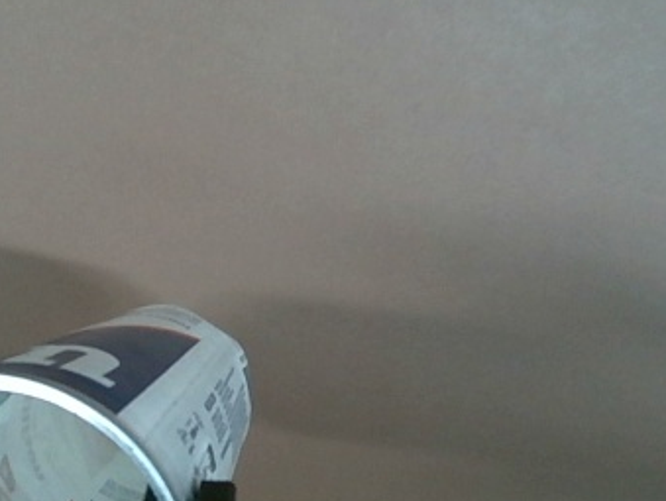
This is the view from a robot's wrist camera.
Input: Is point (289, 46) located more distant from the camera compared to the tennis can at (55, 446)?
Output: Yes.
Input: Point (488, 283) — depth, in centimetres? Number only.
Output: 45.0
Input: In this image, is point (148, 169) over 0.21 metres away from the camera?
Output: Yes.
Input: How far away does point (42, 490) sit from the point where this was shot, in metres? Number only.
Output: 0.214
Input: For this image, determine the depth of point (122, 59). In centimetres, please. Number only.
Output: 37.4
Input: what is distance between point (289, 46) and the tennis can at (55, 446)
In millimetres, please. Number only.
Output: 242
